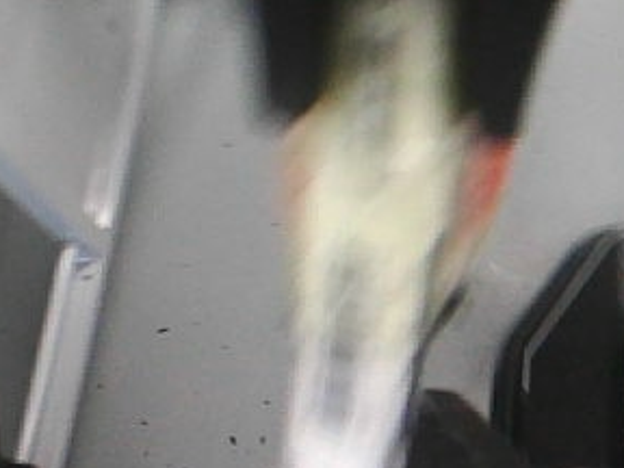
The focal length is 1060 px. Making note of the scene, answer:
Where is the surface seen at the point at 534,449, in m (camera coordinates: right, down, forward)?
(0.181, 0.176, 0.924)

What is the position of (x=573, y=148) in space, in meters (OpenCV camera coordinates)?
(0.261, -0.088, 1.109)

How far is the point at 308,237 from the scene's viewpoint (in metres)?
0.118

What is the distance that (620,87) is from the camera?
1125mm

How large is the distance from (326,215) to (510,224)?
3.259ft

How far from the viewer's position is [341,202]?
11.5cm

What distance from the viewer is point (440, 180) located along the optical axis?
113 mm

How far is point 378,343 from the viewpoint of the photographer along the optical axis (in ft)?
0.391

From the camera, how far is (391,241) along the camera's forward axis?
0.377 feet

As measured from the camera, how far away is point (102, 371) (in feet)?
3.470

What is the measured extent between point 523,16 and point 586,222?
1.017 m

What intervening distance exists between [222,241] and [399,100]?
0.988m

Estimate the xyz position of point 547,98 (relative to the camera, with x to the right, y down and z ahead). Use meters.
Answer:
(0.240, -0.141, 1.126)

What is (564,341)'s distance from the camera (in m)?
0.942

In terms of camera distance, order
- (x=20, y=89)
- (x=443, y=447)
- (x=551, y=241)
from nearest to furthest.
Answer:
(x=443, y=447) → (x=20, y=89) → (x=551, y=241)

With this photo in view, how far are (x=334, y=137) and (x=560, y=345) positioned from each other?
86.1 cm

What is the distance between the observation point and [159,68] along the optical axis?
114.5 cm

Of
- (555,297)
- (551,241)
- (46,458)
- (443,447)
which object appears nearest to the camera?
(443,447)

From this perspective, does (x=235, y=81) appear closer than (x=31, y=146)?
No

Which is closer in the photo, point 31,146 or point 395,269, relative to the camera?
point 395,269

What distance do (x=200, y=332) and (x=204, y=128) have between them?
21.8 centimetres

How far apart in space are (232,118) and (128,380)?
29.4cm
